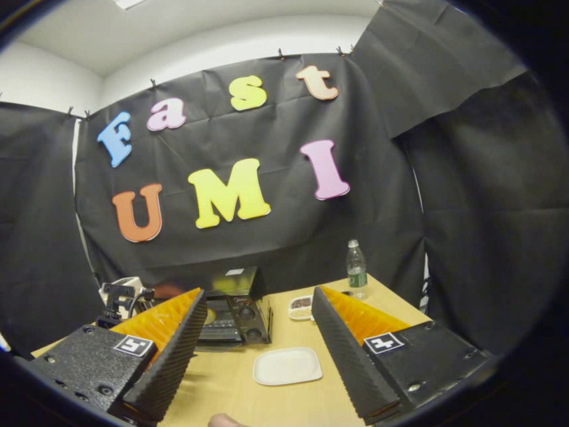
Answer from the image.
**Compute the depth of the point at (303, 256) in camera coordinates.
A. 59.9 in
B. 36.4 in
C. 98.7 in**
B

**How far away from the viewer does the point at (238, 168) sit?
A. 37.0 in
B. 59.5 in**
A

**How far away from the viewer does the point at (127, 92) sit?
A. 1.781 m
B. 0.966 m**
B

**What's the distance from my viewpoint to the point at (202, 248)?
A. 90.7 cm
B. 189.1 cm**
A

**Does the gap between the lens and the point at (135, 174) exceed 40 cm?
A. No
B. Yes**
B

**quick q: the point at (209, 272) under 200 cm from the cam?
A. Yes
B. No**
A

